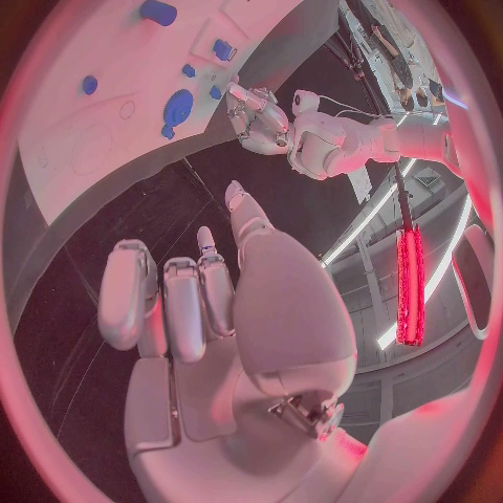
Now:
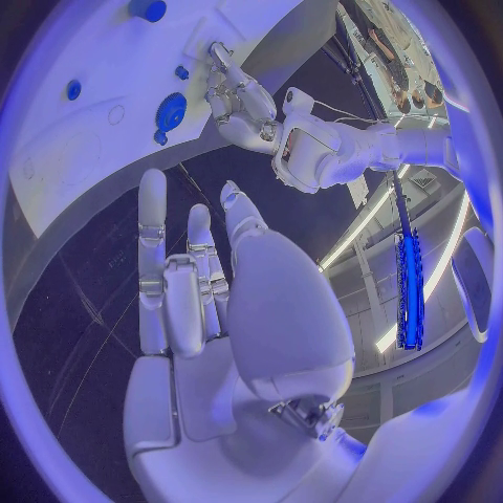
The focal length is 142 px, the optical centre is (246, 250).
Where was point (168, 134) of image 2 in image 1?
[175, 129]
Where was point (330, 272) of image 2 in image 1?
[333, 268]
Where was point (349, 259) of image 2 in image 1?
[352, 255]
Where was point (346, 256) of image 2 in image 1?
[349, 252]
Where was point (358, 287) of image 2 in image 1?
[361, 284]
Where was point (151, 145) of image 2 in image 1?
[159, 139]
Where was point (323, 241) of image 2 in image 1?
[326, 236]
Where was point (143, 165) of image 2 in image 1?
[150, 158]
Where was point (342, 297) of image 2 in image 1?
[344, 293]
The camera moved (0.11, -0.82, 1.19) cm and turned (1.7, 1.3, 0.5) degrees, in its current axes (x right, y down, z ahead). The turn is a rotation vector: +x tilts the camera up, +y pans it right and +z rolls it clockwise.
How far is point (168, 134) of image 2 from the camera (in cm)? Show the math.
Match in image 1: (175, 129)
Lens distortion: too large to triangulate
Estimated depth ≈ 22.4 cm
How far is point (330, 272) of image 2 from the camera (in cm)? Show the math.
Match in image 1: (333, 268)
Lens distortion: too large to triangulate
Estimated depth ≈ 309.0 cm
